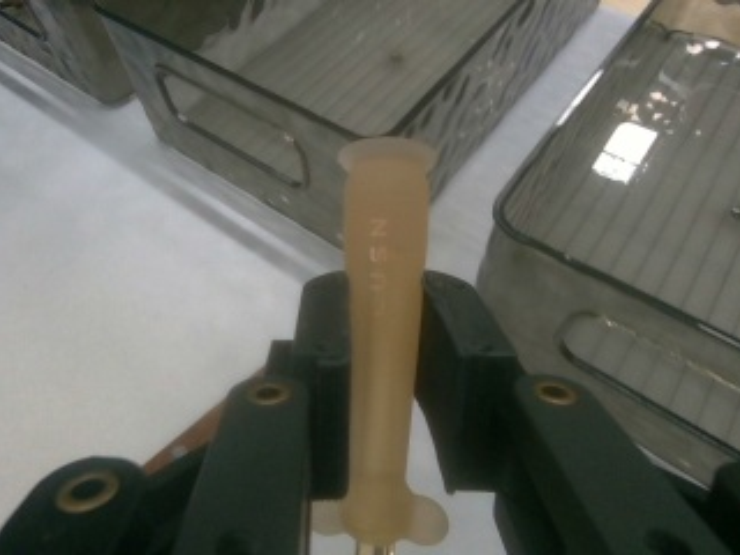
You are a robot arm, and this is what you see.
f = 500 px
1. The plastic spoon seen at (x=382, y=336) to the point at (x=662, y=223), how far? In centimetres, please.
It's about 21.0 centimeters.
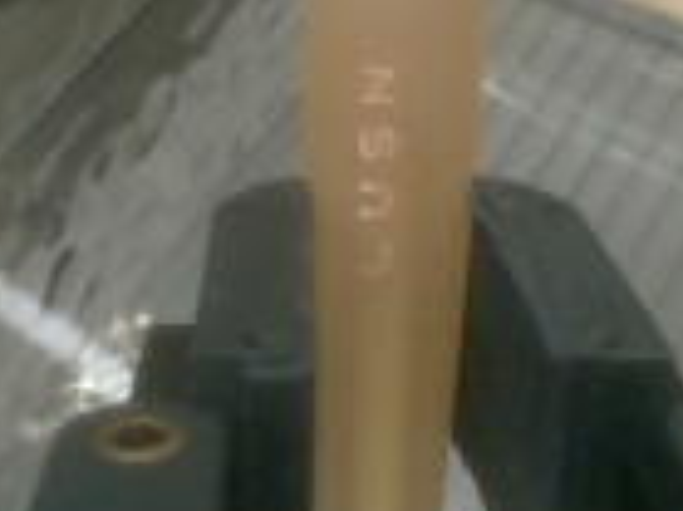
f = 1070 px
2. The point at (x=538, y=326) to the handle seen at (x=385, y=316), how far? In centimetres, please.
It's about 1.4 centimeters.
